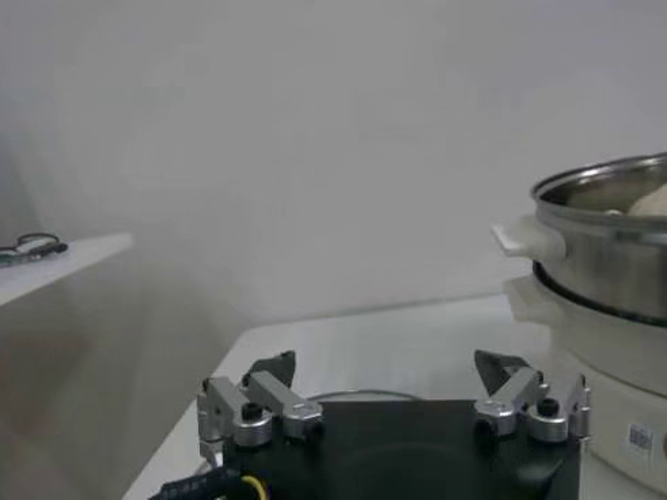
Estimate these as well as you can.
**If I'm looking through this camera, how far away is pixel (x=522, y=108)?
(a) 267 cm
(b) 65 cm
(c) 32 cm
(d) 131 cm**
b

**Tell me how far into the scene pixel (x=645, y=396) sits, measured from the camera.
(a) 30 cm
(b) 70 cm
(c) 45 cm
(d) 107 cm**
a

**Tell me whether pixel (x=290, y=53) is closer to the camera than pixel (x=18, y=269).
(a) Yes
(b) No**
b

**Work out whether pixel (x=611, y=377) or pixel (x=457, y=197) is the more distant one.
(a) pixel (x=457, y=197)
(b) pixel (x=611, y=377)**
a

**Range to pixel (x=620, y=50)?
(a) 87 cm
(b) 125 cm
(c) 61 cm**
c

